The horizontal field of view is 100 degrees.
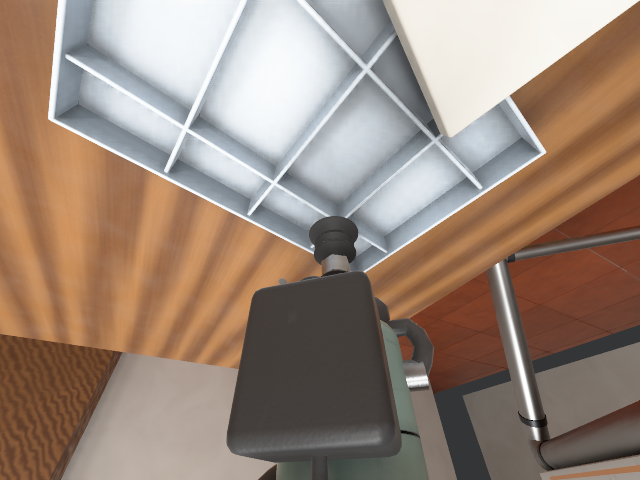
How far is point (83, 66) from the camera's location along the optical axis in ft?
0.47

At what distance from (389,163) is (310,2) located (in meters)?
0.11

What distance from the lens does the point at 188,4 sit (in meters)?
0.14

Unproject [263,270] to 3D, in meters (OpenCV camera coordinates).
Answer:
(-0.067, 0.036, 0.317)

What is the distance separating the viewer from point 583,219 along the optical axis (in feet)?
4.40

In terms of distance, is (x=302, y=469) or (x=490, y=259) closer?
(x=302, y=469)

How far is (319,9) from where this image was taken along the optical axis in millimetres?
144

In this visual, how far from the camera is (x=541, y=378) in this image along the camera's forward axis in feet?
9.99

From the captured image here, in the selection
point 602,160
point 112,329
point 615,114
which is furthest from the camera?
point 112,329

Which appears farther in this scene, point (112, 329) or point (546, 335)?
point (546, 335)

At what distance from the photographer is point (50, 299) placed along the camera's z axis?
353mm

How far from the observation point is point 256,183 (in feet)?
0.73

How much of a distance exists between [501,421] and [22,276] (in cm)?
445.7

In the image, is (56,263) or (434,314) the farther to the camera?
(434,314)

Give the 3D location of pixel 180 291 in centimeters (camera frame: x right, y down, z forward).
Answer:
(-18.0, 6.6, 34.5)

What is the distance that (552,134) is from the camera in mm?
202

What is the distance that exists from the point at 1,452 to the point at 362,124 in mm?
2020

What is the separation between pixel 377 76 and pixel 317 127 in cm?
4.4

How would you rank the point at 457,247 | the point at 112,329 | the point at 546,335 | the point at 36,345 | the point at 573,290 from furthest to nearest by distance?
1. the point at 546,335
2. the point at 573,290
3. the point at 36,345
4. the point at 112,329
5. the point at 457,247

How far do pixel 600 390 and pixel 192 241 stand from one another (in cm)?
398.0

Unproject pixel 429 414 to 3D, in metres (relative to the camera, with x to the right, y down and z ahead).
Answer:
(1.156, 1.843, 2.823)

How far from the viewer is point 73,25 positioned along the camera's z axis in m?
0.13

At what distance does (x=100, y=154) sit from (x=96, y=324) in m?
0.33
